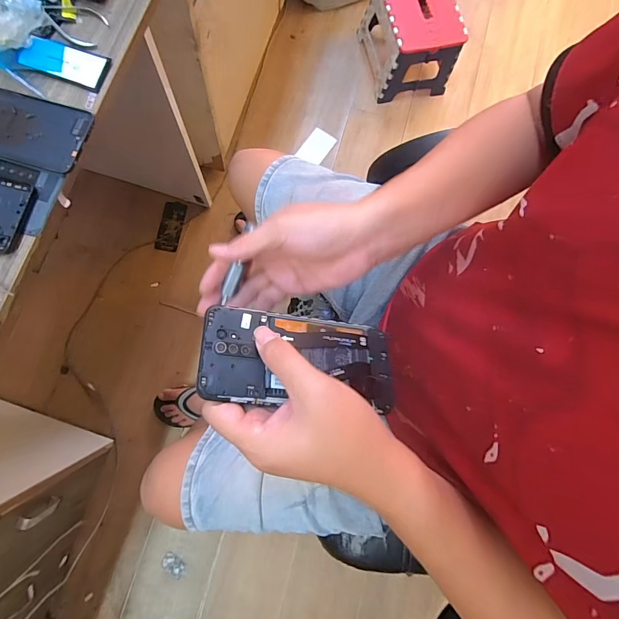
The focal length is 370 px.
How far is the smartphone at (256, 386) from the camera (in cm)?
30.1
